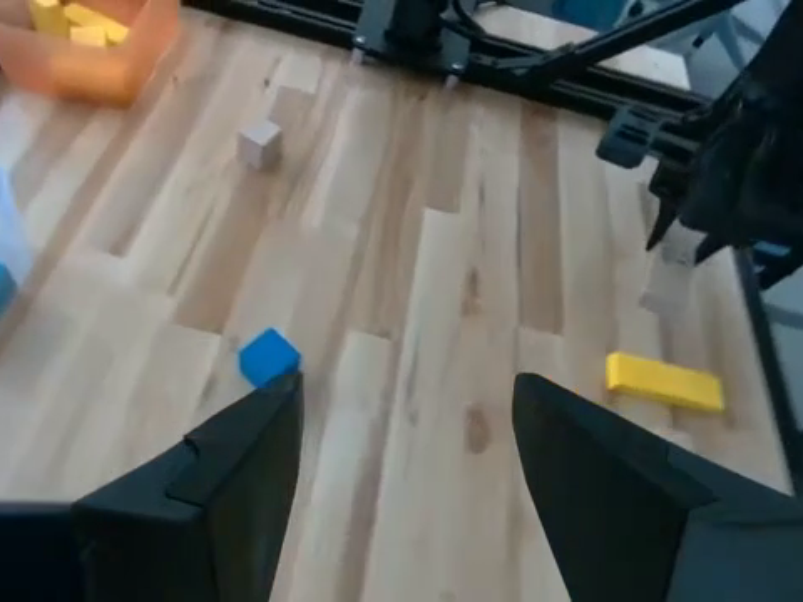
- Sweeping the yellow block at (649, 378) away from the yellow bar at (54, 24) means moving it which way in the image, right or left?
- Right.
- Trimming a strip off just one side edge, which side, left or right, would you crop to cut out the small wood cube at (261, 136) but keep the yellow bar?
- Right.
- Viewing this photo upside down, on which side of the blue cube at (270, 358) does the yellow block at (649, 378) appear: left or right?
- Left.
